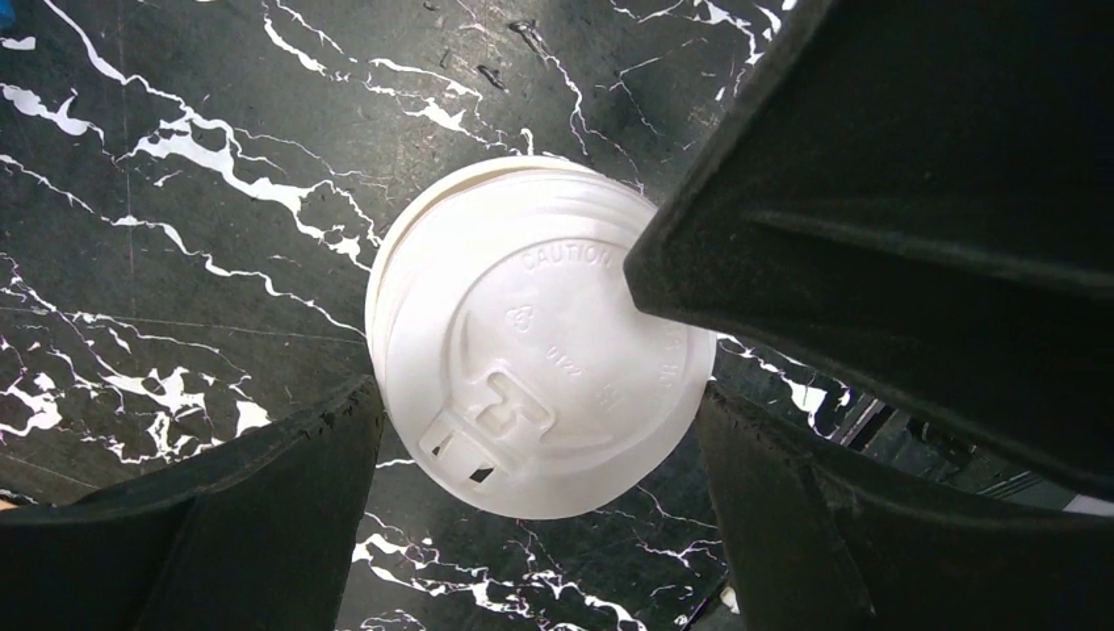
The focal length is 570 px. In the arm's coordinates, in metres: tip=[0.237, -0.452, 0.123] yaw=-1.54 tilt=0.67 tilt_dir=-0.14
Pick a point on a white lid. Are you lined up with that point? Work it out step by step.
White lid: at (552, 355)
Where the gripper would land if lowered straight down: (537, 388)
Gap right in the image: about 0.001 m
Gap up in the image: about 0.014 m
Image right, in the arm's axes = (cos(yaw), sin(yaw)) = (cos(-1.54), sin(-1.54)) = (0.031, -1.000)
Image up, in the arm's axes = (-sin(yaw), cos(yaw)) = (1.000, 0.031)
Move = gap right * image right + gap up * image up = 0.001 * (0.031, -1.000) + 0.014 * (1.000, 0.031) = (0.014, -0.001) m
Goal = tip + move = (0.237, -0.452) + (0.014, -0.001) = (0.251, -0.453) m
Distance to move = sqrt(0.014^2 + (-0.001)^2) = 0.014 m
Lined up (within 0.02 m)? 0.014 < 0.02, so yes
